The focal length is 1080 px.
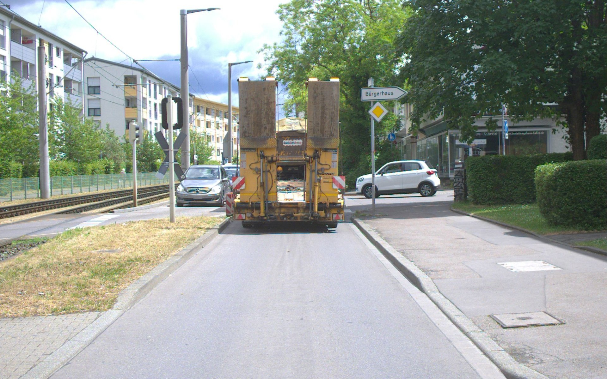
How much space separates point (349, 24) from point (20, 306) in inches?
1899

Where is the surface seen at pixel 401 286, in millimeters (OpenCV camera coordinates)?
(1241, 1257, 13519)

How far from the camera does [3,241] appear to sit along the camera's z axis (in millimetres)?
21881

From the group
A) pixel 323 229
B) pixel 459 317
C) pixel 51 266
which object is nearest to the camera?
pixel 459 317

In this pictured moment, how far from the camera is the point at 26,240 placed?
873 inches

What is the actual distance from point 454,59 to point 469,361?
23572 millimetres

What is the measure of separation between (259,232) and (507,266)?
10.6 meters

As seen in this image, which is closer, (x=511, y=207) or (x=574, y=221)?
(x=574, y=221)

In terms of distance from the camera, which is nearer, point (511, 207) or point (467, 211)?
point (511, 207)

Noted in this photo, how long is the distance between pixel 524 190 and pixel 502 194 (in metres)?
0.64

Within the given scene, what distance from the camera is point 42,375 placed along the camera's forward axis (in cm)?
779

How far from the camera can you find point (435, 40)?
35496 mm

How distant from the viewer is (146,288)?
12.4 meters

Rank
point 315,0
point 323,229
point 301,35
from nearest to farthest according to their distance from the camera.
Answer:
point 323,229 → point 315,0 → point 301,35

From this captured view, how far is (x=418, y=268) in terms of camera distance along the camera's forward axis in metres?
14.9

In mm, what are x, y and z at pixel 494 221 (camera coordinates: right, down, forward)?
(4412, 808, 24731)

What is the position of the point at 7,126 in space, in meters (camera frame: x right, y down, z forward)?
(-16.12, -3.22, 59.41)

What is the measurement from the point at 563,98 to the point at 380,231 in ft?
33.9

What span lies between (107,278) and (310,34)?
159 feet

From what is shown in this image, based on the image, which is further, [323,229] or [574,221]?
[323,229]

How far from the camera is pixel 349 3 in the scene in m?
54.8

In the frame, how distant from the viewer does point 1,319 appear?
1061 centimetres

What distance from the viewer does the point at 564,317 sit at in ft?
33.9
